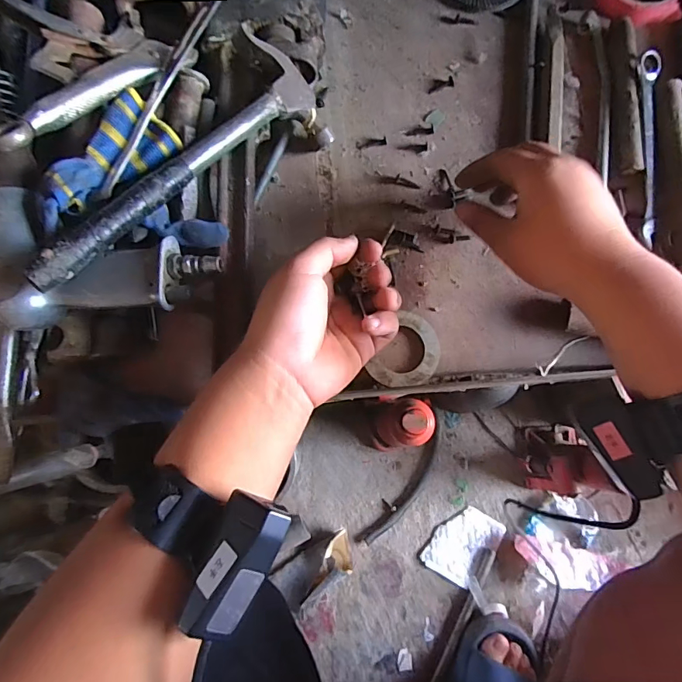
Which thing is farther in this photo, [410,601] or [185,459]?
[410,601]

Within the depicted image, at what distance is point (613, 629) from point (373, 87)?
0.541m

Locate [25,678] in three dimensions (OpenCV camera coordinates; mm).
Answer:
(-151, 162, 212)

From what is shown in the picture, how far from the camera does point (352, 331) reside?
33.0 cm

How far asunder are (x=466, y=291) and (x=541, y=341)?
80 mm

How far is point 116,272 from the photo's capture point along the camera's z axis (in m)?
0.319

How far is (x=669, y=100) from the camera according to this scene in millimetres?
439

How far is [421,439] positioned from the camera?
54.9cm

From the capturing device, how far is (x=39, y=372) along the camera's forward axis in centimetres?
35.7

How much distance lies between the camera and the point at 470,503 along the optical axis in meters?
0.694

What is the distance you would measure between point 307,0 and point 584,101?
30.1cm

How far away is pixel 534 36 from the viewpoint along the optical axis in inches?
18.44

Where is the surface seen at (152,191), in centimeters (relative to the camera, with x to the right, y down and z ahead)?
(-14.1, -11.2, 32.9)

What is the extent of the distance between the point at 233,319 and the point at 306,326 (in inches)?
3.71

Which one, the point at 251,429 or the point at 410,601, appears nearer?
the point at 251,429

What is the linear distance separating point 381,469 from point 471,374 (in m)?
0.346

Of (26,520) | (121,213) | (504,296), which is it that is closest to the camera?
(121,213)

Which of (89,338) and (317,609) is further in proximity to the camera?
(317,609)

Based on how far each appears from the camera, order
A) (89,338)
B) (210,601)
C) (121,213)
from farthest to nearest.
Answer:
1. (89,338)
2. (121,213)
3. (210,601)

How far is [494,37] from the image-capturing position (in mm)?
477

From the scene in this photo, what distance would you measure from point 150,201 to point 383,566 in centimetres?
59.9

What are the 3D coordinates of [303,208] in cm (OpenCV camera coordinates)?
(-3.6, -12.8, 42.5)

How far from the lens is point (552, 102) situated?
440 mm
